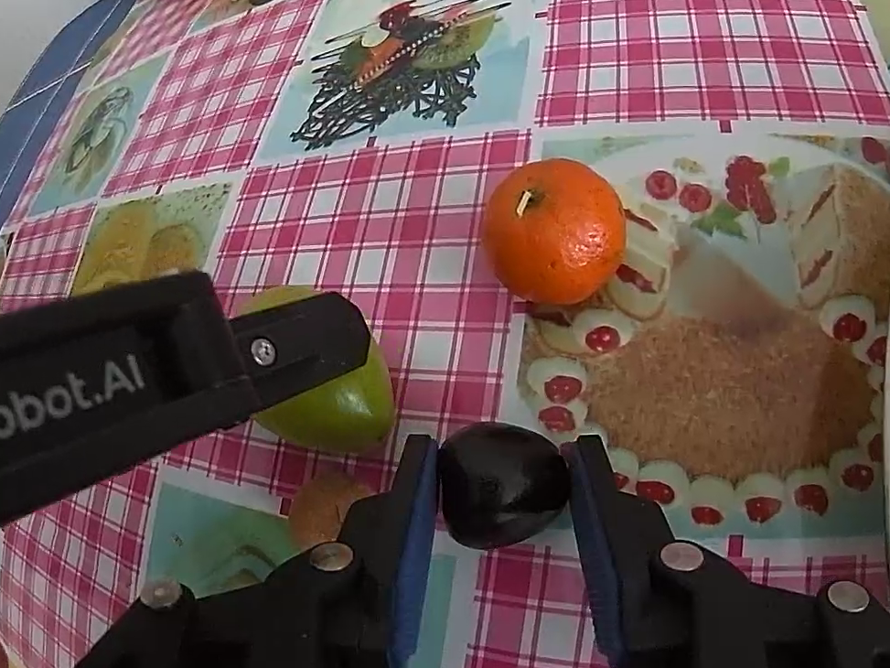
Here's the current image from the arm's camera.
If a scanner read this picture from top to bottom, which of the orange near (553, 231) or the green mango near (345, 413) would get scanned last?
the green mango
Which direction word would mislead someone about where the green mango is relative to the orange near (553, 231), left or right?
right
If you read the image row by row starting at the top edge, which of the orange near (553, 231) or the green mango comes up first?
the orange
If the orange near (553, 231) were pushed directly away from the green mango, would it move to the right or left in the image?
right
